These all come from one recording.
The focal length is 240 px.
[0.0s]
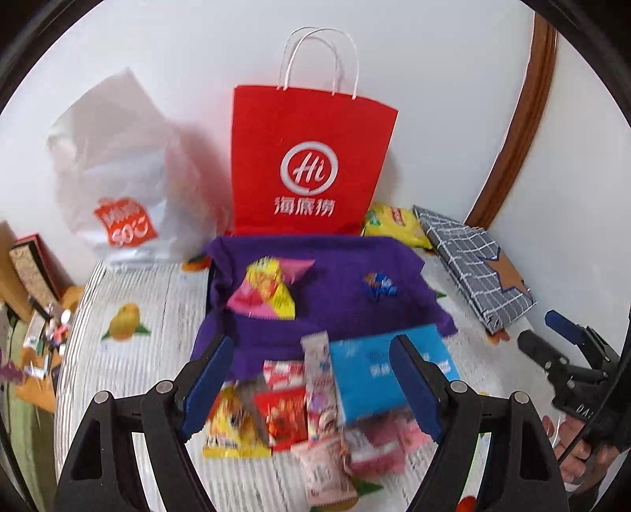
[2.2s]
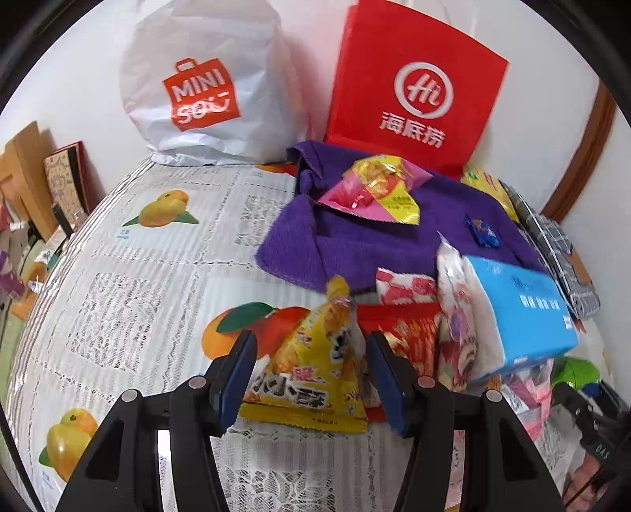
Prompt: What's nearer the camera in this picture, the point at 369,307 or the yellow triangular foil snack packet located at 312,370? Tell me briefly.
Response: Pretty sure it's the yellow triangular foil snack packet located at 312,370.

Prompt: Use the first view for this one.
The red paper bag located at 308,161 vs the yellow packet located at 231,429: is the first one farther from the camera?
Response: Yes.

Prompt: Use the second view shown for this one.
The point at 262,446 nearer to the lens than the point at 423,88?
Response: Yes.

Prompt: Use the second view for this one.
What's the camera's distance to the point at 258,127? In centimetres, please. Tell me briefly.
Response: Its depth is about 25.1 centimetres.

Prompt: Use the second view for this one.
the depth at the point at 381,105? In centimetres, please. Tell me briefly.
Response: 25.5 centimetres from the camera.

